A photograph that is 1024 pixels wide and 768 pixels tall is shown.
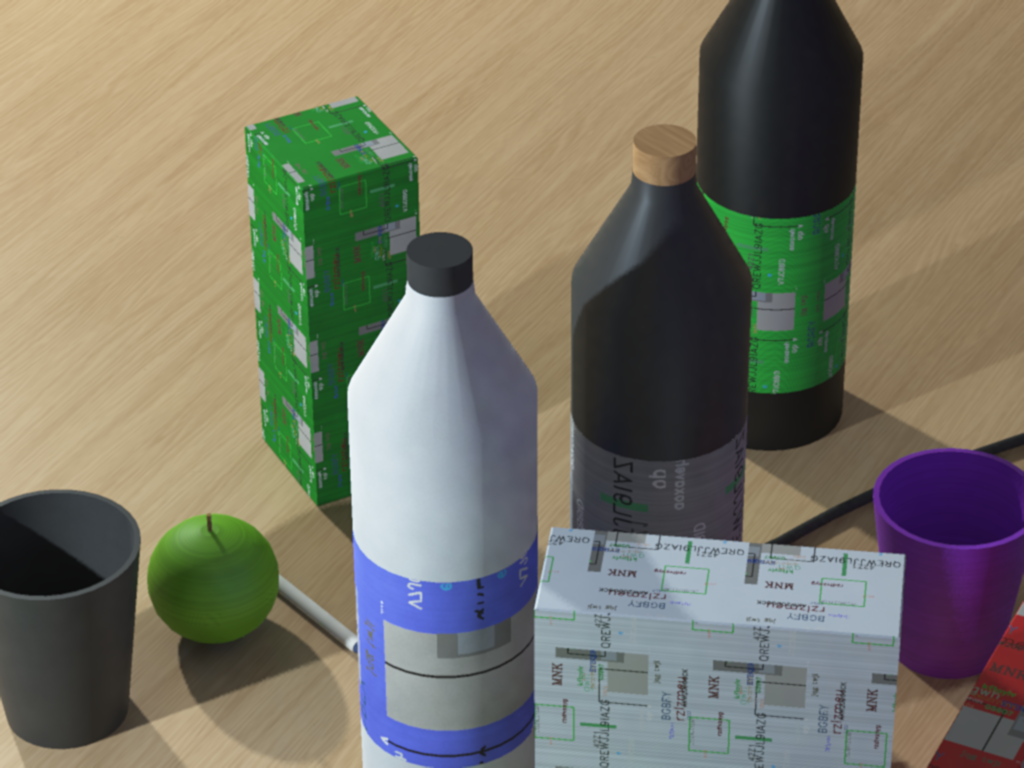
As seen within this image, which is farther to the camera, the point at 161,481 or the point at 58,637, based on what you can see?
the point at 161,481

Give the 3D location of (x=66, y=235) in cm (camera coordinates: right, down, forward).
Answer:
(-27.6, -9.2, 215.6)

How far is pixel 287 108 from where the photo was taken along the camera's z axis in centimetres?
228.0

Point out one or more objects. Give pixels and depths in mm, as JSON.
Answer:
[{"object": "box", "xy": [324, 273], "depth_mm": 1843}, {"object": "bottle", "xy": [445, 527], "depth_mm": 1605}]

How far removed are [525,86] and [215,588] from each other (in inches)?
24.17

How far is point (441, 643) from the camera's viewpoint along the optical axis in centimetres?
164.4

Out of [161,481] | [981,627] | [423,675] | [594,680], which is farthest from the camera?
[161,481]

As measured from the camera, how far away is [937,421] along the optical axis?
199.0 centimetres

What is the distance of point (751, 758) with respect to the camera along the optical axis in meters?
1.540

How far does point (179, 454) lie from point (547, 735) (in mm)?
481

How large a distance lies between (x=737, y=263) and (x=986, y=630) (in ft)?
0.827

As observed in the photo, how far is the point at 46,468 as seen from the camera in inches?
77.10

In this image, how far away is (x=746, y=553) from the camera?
153.8 cm

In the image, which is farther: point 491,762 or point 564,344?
point 564,344

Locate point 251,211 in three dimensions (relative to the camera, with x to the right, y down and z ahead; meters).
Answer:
(-0.141, -0.093, 1.888)

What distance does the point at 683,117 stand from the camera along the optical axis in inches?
89.26

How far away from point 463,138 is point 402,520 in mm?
677

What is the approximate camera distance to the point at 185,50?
2343 millimetres
